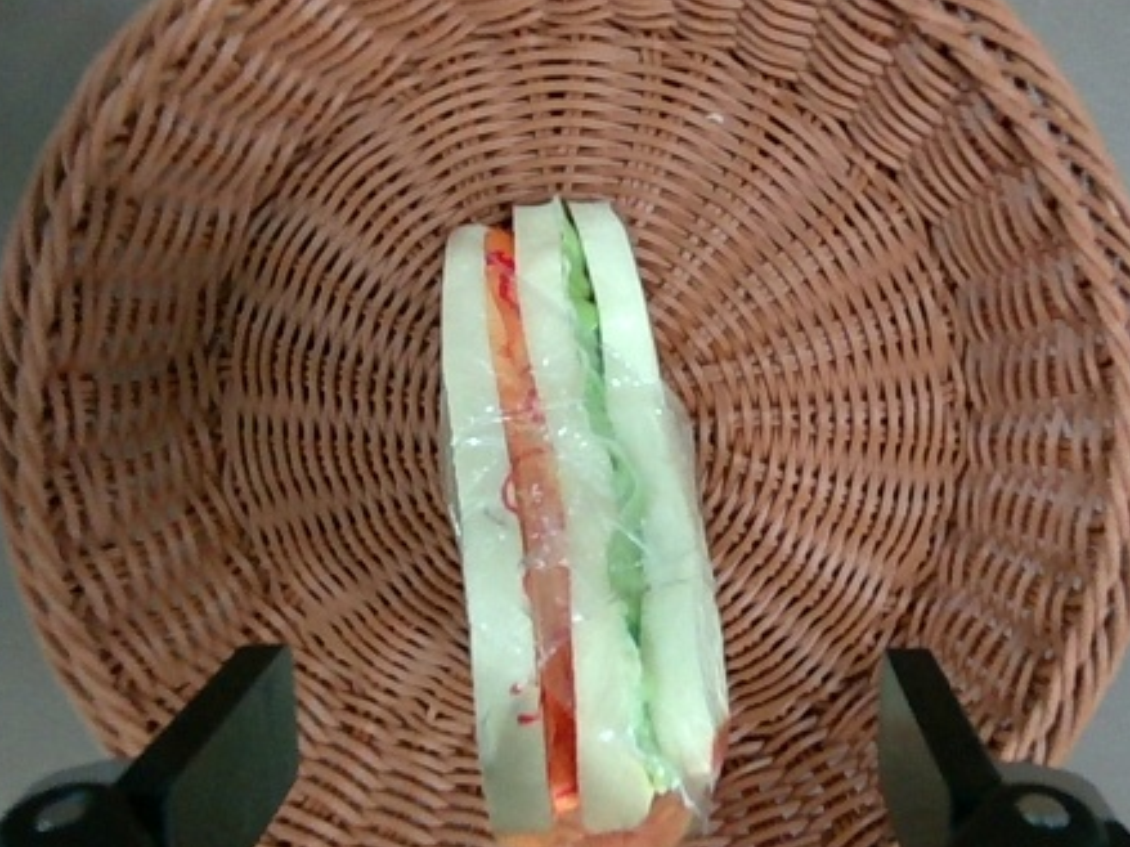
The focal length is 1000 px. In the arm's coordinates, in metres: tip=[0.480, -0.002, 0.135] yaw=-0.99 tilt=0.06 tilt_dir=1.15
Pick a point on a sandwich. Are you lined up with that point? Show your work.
Sandwich: pixel (577, 547)
Where the gripper would land: (612, 588)
Error right in the picture ≈ -0.008 m
Error up in the picture ≈ 0.006 m
Picture right, in the arm's axes = (cos(yaw), sin(yaw)) = (cos(-0.99), sin(-0.99)) = (0.549, -0.836)
Picture up, in the arm's axes = (-sin(yaw), cos(yaw)) = (0.836, 0.549)
Move = error right × picture right + error up × picture up = -0.008 × (0.549, -0.836) + 0.006 × (0.836, 0.549) = (0.001, 0.010) m
Goal = tip + move = (0.480, -0.002) + (0.001, 0.010) = (0.481, 0.008) m
Length of the move = √(0.001² + 0.010²) = 0.010 m
Lined up (within 0.02 m)? 0.010 < 0.02, so yes
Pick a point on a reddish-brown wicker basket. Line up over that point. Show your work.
Reddish-brown wicker basket: pixel (945, 227)
Where the gripper would land: (612, 588)
Error right in the picture ≈ 0.084 m
Error up in the picture ≈ 0.070 m
Picture right, in the arm's axes = (cos(yaw), sin(yaw)) = (cos(-0.99), sin(-0.99)) = (0.549, -0.836)
Picture up, in the arm's axes = (-sin(yaw), cos(yaw)) = (0.836, 0.549)
Move = error right × picture right + error up × picture up = 0.084 × (0.549, -0.836) + 0.070 × (0.836, 0.549) = (0.105, -0.032) m
Goal = tip + move = (0.480, -0.002) + (0.105, -0.032) = (0.585, -0.034) m
Length of the move = √(0.105² + (-0.032)²) = 0.110 m
Already lined up (within 0.02 m)? 0.110 ≥ 0.02, so no
